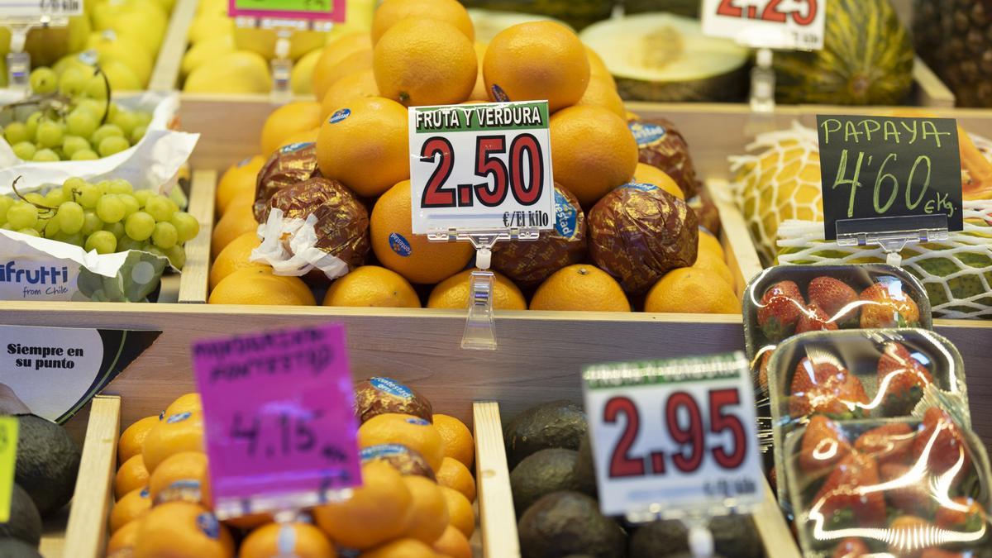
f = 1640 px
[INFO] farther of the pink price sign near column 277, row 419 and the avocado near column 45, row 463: the avocado
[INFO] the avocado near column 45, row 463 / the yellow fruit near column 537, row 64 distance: 45 centimeters
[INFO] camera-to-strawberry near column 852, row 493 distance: 101 centimeters
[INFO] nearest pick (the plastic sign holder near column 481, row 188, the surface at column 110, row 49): the plastic sign holder near column 481, row 188
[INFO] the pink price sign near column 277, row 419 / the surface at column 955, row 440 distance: 43 centimeters
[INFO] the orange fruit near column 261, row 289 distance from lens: 118 centimeters
